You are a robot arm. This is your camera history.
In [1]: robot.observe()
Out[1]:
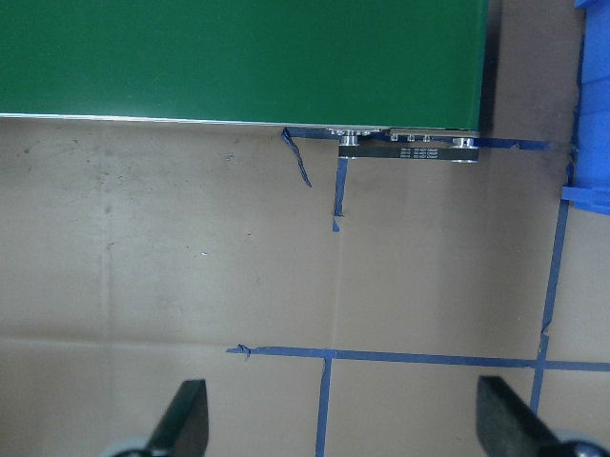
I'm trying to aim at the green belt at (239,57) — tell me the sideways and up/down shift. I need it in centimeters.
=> 7 to the left and 18 up
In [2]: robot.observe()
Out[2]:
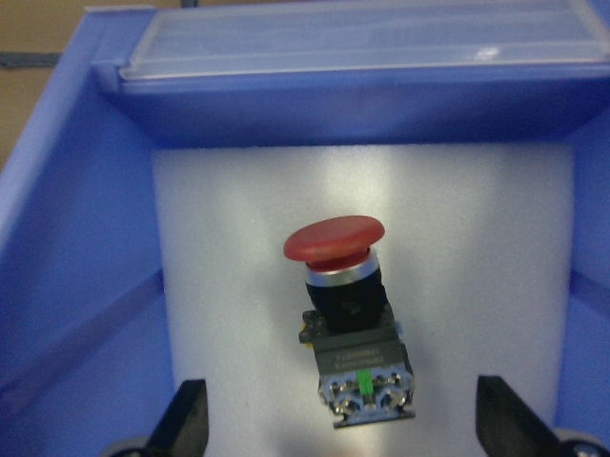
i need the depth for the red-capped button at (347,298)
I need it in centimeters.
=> 18
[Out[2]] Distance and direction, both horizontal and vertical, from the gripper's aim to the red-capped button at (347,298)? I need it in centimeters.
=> 0 to the right and 3 up
